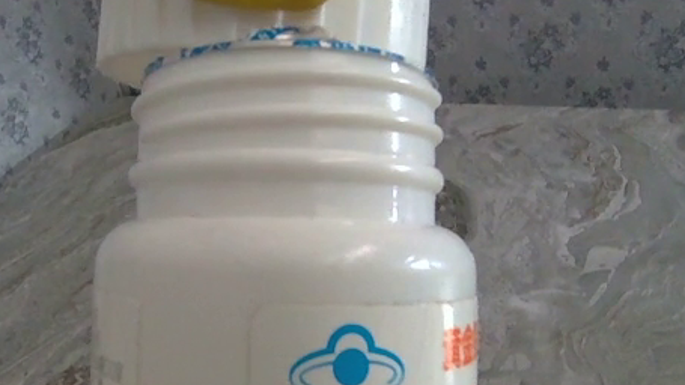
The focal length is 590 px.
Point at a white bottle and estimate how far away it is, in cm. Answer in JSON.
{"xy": [285, 330], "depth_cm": 5.1}
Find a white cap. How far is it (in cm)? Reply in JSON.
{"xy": [375, 9], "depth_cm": 5.9}
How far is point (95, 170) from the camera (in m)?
0.560
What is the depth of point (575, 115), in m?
0.531
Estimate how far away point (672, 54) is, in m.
0.558
